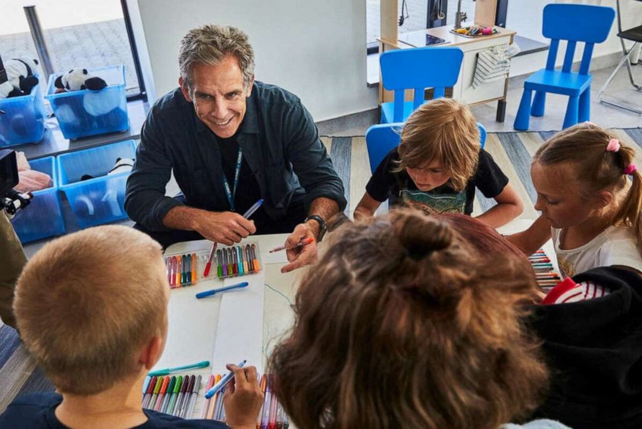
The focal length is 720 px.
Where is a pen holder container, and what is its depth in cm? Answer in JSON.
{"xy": [218, 267], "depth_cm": 169.4}
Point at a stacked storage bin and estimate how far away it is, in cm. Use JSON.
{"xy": [41, 208], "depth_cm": 260.4}
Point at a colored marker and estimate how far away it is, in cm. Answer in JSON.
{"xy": [180, 368], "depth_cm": 149.2}
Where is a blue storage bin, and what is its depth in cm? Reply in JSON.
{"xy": [97, 188], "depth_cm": 264.1}
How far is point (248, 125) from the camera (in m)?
1.990
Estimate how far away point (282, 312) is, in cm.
159.6
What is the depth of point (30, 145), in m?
2.732
